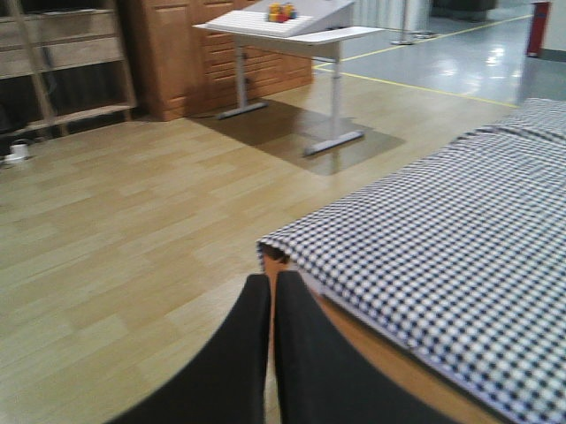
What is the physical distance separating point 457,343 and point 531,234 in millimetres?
380

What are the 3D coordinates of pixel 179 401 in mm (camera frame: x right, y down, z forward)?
(-13, 30, 63)

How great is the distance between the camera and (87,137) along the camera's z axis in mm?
3043

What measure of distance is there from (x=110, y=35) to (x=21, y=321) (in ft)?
7.163

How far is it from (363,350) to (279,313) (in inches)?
33.35

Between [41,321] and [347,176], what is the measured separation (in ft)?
5.151

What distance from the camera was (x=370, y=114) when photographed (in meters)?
3.301

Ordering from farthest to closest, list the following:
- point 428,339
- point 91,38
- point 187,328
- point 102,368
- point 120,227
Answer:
point 91,38 > point 120,227 > point 187,328 > point 102,368 > point 428,339

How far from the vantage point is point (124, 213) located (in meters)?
2.078

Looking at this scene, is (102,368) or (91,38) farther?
(91,38)

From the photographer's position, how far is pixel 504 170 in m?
1.212

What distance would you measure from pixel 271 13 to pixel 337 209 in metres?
1.891

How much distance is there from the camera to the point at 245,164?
2.547m

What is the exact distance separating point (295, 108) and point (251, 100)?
45.8cm

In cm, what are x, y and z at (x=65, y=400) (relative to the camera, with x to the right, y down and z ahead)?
(-55.8, 55.8, 118.3)

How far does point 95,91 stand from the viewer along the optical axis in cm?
344.2

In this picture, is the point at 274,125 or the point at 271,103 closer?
the point at 274,125

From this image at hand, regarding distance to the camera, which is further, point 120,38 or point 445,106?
point 445,106

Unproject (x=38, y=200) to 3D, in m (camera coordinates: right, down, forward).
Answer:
(-1.183, 0.040, 2.223)

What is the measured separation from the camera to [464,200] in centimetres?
107.5

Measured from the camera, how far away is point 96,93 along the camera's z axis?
3.458 metres

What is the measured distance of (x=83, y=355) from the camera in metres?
1.318

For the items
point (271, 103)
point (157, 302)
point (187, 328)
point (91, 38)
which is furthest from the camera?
point (271, 103)
